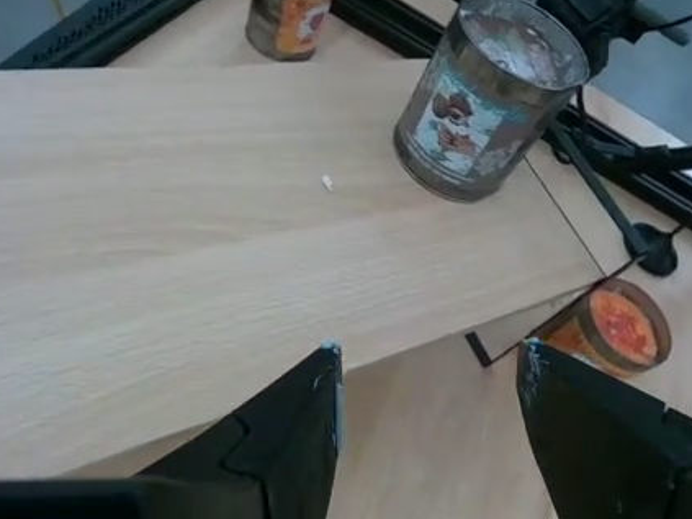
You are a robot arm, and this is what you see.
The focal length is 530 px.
Question: Give the 3D distance separating the spot at [211, 174] and the spot at [292, 351]. In centimeters, please. Just the number.
Answer: 10.1

Question: How far away does the spot at [314, 341] sit from the point where this was shot (centimeters)? Just the number.
Answer: 24.0

Question: Pick the nearer of the spot at [292, 351] and the spot at [542, 225].
Answer: spot at [292, 351]

